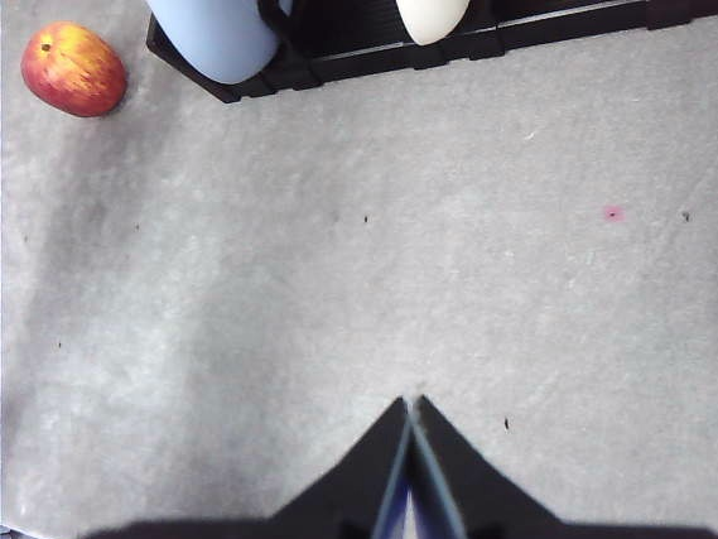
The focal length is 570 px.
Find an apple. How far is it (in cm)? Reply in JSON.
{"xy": [73, 70], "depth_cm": 46.6}
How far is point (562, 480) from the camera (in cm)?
31.2
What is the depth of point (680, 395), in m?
0.297
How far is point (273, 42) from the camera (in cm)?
39.0
